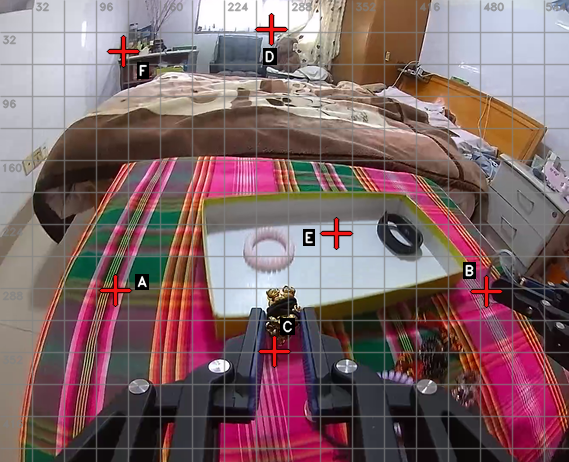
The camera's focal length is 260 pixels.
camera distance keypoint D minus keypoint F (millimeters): 523
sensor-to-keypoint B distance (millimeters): 267
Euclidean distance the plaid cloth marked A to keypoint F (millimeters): 2746
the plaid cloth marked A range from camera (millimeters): 202
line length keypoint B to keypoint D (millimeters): 3056
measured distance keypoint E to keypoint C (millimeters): 166
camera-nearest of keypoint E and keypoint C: keypoint C
